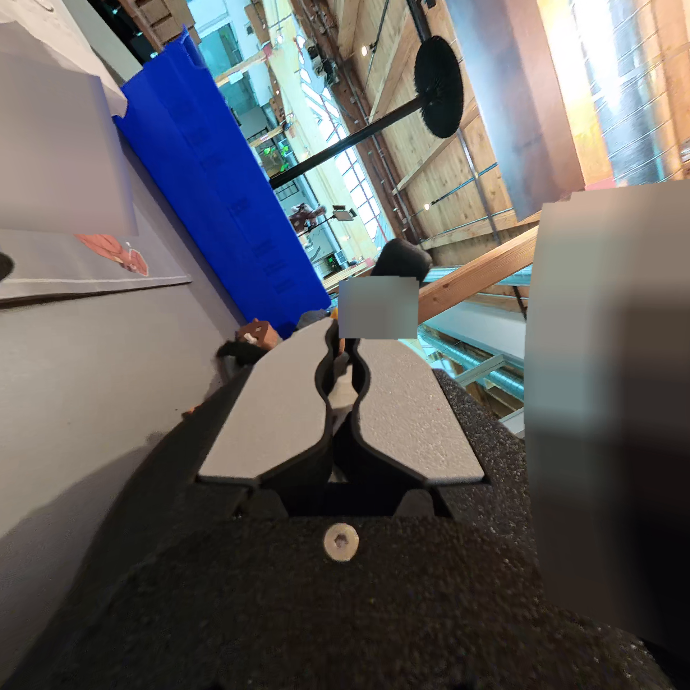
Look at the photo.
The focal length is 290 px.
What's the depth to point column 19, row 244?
11.2 centimeters

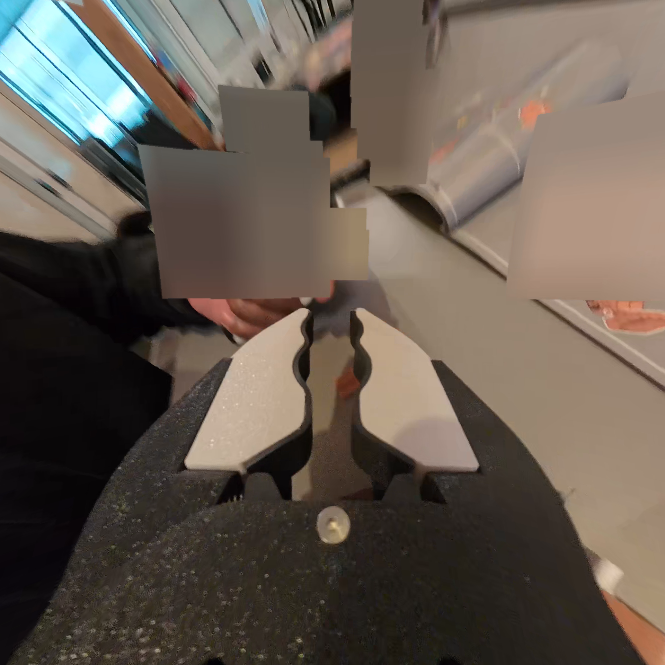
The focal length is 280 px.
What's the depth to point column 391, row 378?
8.7 centimeters

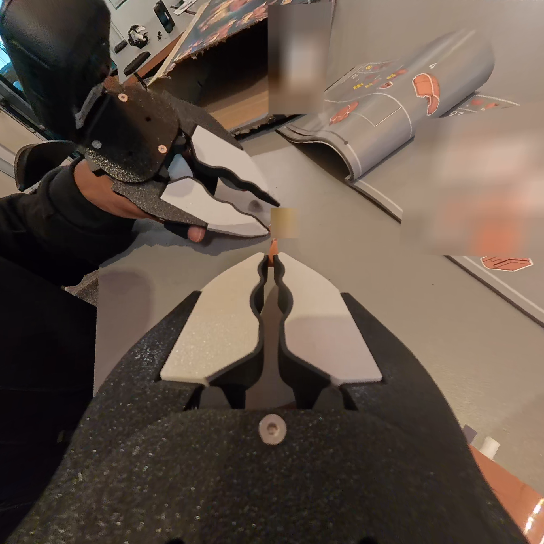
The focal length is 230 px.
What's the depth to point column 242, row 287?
9.8 centimeters

